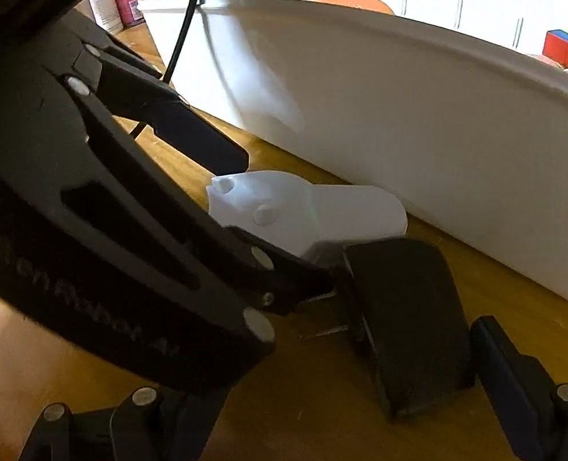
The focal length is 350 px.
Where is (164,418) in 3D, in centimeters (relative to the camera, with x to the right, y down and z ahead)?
(-3.1, 4.4, 7.3)

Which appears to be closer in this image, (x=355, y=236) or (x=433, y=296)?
(x=433, y=296)

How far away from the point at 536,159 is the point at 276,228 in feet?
0.302

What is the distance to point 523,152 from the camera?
0.260 feet

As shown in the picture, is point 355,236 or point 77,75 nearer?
point 77,75

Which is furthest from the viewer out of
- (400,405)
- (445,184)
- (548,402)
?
(445,184)

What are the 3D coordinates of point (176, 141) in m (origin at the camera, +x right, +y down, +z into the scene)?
(-0.051, -0.040, 0.154)

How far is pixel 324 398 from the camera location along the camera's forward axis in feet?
0.361

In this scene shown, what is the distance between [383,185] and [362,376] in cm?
7.7

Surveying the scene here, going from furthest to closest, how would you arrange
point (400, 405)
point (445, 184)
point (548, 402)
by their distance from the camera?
point (445, 184) → point (400, 405) → point (548, 402)

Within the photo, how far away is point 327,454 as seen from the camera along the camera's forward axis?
0.321 ft

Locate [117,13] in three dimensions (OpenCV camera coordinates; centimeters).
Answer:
(-30.6, -35.7, 47.2)

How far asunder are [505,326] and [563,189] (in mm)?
58

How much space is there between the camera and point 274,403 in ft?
0.368

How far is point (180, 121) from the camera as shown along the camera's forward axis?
147mm

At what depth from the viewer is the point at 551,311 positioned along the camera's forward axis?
0.105 m

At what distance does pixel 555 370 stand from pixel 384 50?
0.410 feet

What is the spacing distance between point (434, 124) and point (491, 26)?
241 mm

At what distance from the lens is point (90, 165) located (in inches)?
1.93

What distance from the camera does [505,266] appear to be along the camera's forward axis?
12.1cm

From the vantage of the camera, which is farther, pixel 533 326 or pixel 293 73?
pixel 293 73

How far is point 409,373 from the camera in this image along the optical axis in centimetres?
8.8
